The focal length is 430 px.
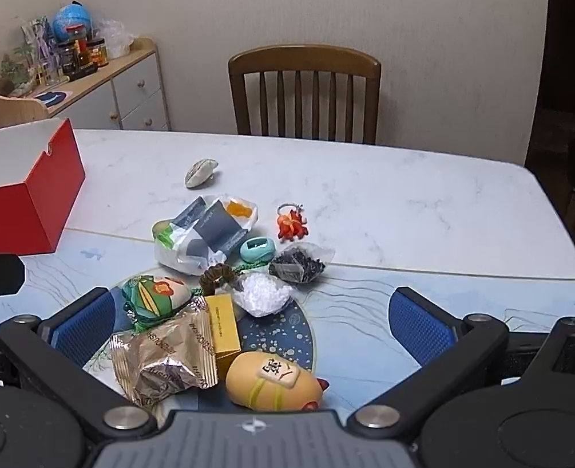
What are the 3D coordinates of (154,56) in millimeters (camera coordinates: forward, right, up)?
(1323, -451, 603)

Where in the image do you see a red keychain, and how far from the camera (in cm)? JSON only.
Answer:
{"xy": [292, 223], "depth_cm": 52.6}

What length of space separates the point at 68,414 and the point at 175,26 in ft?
4.801

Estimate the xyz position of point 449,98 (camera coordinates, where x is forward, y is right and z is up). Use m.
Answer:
(1.278, 0.536, 0.426)

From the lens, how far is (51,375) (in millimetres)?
65

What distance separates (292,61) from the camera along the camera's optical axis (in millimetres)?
1196

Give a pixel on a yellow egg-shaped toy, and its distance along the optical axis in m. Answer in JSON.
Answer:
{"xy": [270, 381], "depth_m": 0.312}

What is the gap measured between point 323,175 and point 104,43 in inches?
37.64

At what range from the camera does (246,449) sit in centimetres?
5.3

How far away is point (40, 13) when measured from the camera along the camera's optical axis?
114.1 cm

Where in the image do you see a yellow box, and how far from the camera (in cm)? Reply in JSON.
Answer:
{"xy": [221, 325], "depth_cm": 37.4}

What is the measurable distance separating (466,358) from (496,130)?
4.762ft

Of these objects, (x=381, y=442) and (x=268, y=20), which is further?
(x=268, y=20)

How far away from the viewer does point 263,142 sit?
732mm

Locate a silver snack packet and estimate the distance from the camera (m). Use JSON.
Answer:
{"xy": [162, 360], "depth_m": 0.326}

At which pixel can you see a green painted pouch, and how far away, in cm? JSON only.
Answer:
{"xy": [154, 294], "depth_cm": 38.8}

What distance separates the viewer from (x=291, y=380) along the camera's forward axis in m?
0.310

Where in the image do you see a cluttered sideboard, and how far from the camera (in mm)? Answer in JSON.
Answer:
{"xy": [97, 75], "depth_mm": 1102}

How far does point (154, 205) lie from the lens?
59.3cm

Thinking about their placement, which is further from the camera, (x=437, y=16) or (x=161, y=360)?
(x=437, y=16)

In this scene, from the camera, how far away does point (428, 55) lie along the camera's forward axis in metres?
1.206

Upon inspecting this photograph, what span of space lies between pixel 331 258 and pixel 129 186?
0.360m
